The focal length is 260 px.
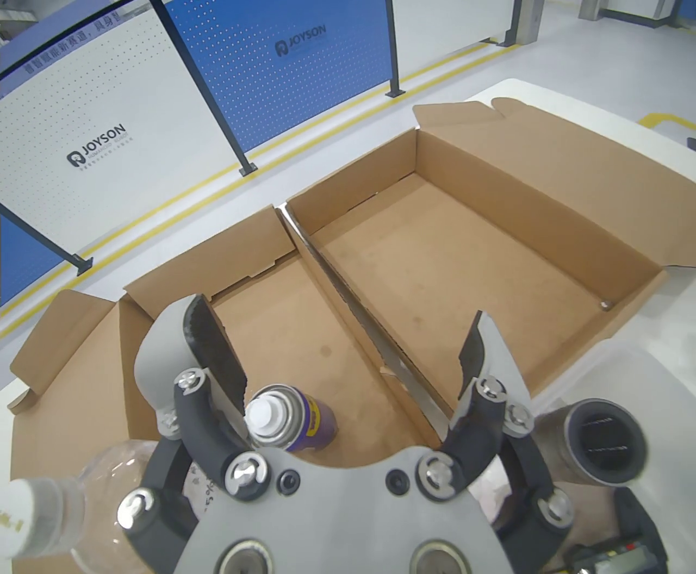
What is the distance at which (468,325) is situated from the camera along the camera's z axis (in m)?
0.267

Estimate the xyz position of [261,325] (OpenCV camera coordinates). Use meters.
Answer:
(-0.100, 0.033, 0.317)

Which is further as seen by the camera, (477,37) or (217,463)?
(477,37)

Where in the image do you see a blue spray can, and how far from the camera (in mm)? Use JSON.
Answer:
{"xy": [287, 413], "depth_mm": 166}

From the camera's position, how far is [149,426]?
0.234 m

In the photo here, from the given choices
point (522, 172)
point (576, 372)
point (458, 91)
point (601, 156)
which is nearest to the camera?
point (576, 372)

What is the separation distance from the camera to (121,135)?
61.02 inches

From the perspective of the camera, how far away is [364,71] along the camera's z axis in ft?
6.624

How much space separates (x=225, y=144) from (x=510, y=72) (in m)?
2.381

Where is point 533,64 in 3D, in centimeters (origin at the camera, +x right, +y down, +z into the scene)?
(160.4, -198.0, 200.2)

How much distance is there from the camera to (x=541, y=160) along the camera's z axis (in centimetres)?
29.9

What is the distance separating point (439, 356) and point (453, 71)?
9.692 feet

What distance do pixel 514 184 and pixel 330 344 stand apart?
263mm

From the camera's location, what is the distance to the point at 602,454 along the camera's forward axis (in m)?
0.152

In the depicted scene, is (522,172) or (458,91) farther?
(458,91)

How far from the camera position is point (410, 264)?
31.8 cm

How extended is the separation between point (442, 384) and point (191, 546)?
0.767ft

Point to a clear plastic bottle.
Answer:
[80,488]

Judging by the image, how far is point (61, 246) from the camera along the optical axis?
178.1 centimetres
